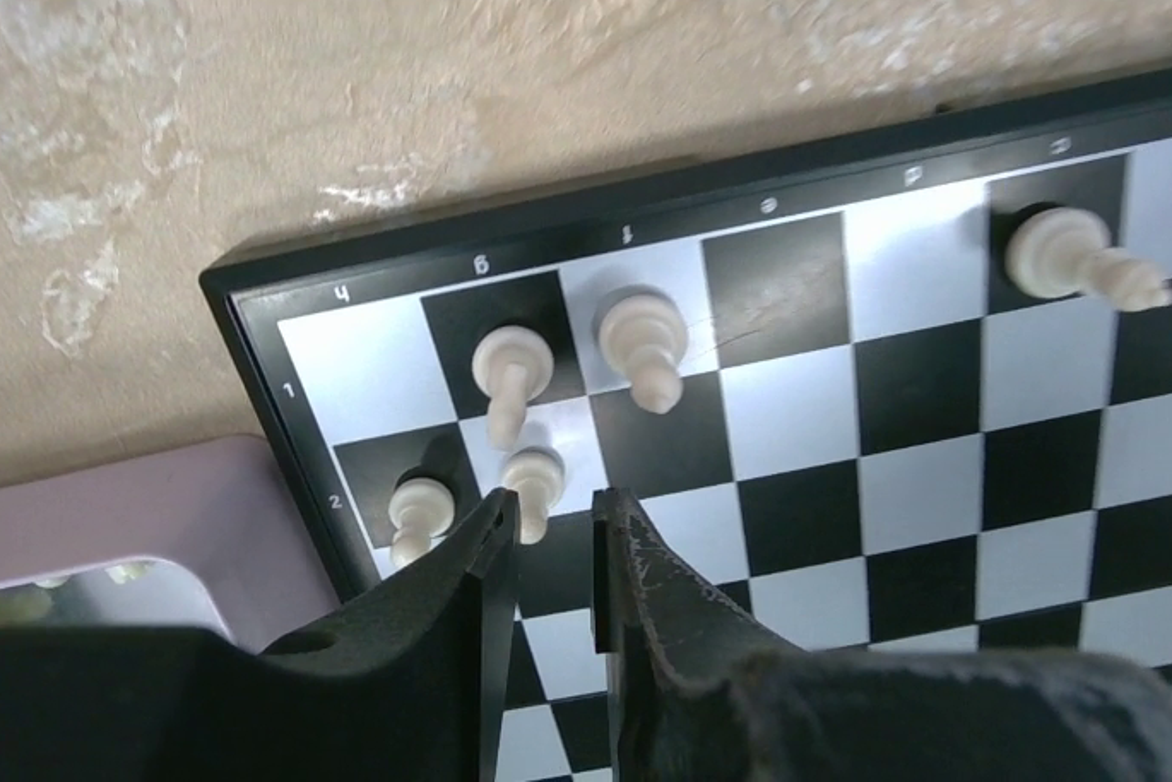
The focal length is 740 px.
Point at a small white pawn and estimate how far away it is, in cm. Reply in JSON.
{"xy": [1065, 260], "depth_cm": 15.4}
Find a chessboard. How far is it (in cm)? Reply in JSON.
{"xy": [958, 466], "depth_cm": 18.8}
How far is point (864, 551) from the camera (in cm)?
19.8
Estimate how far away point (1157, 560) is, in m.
0.205
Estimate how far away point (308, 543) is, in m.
0.194
